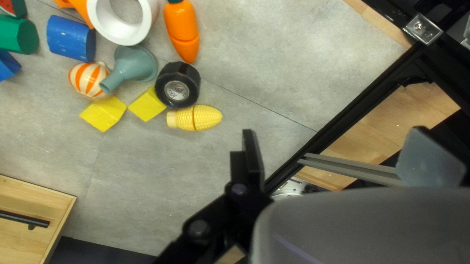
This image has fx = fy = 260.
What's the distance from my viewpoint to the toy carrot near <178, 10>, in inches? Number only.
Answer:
10.7
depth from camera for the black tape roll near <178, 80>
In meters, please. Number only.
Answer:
0.324
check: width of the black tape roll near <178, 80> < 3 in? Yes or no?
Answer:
yes
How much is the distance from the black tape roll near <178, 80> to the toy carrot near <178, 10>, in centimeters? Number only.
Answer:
8.2
